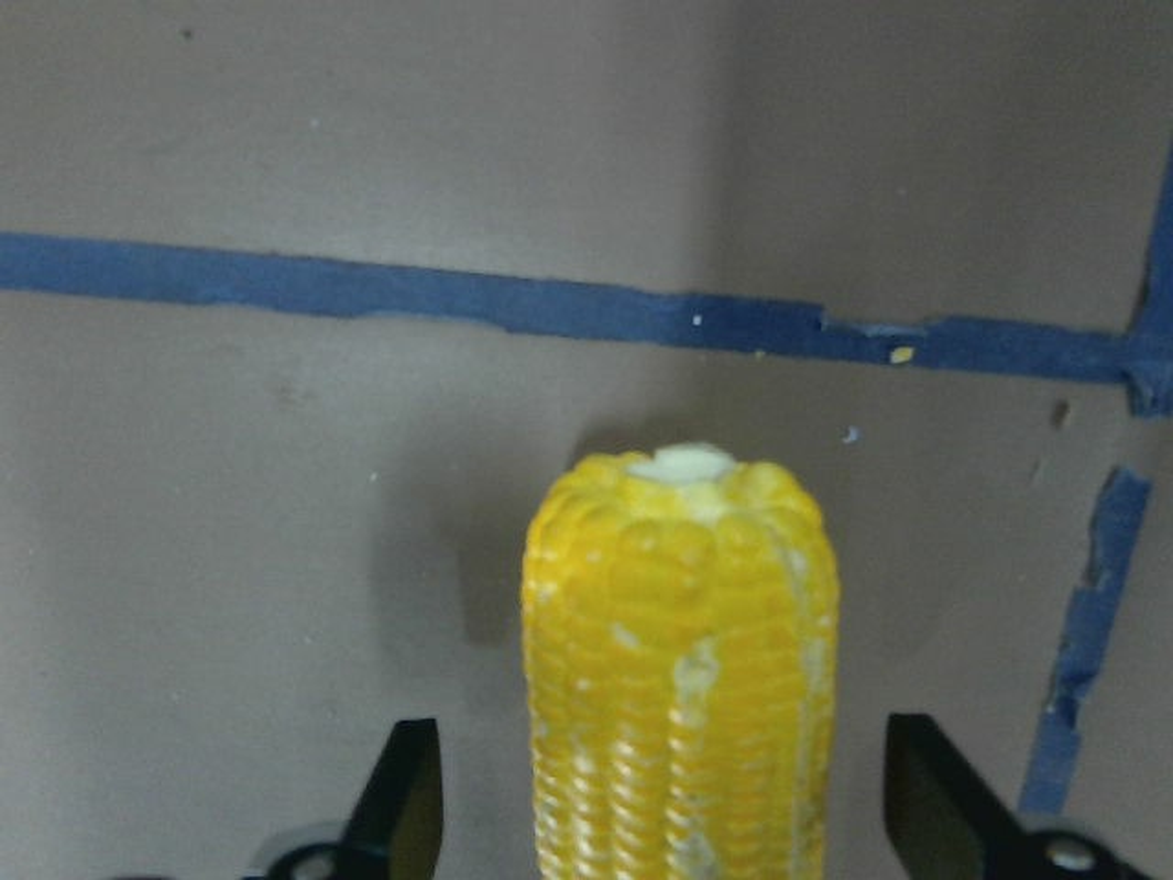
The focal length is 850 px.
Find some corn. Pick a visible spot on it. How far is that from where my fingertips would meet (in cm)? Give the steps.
Where the fingertips would meet: at (657, 748), depth: about 16.0 cm
Corn: at (682, 582), depth: about 11.8 cm
Ahead = object depth - fingertip depth = 11.8 - 16.0 = -4.2 cm
Right of the fingertips: about 0.0 cm
Down from the fingertips: about -3.8 cm
Straight-line distance = sqrt(ahead^2 + right^2 + down^2) = sqrt((-4.2)^2 + 0.0^2 + (-3.8)^2) = 5.7 cm
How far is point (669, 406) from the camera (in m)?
0.155
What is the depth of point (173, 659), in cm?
16.9
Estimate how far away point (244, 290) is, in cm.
14.8
